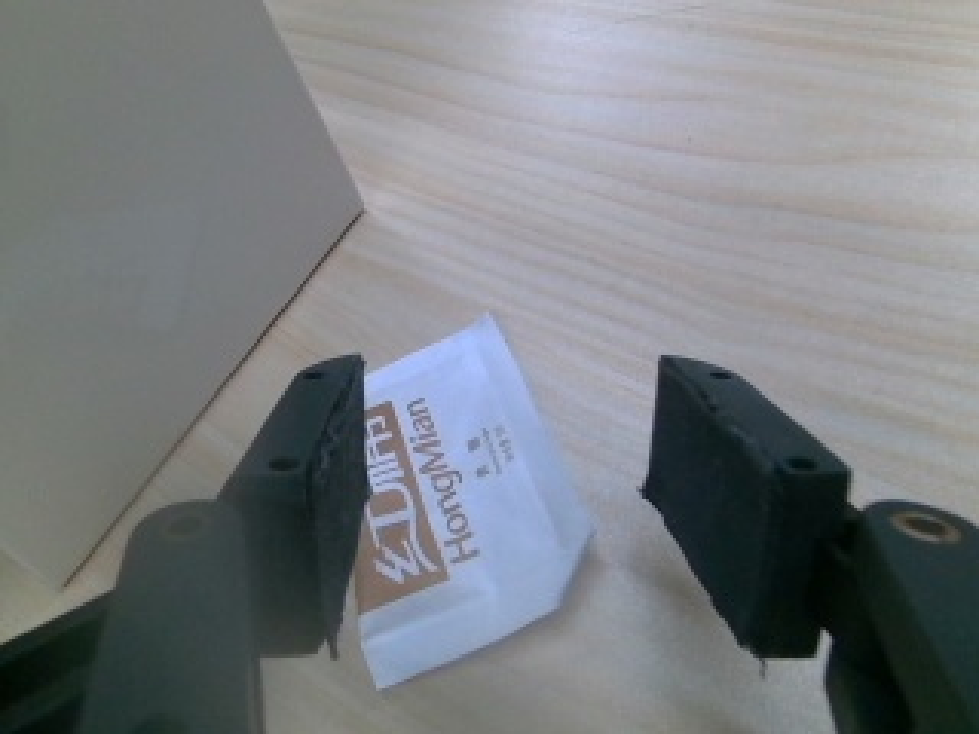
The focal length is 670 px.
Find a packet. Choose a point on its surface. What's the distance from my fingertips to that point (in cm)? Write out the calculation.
Where the fingertips would meet: at (503, 417), depth ≈ 11.2 cm
Packet: at (478, 527), depth ≈ 13.7 cm
Forward = object depth − fingertip depth = 13.7 − 11.2 = 2.5 cm
Right of the fingertips ≈ -0.3 cm
Down from the fingertips ≈ 2.4 cm
Straight-line distance = √(forward² + right² + down²) = √(2.5² + (-0.3)² + 2.4²) = 3.5 cm
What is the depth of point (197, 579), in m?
0.06
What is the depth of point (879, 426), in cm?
12.8
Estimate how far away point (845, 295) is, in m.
0.14
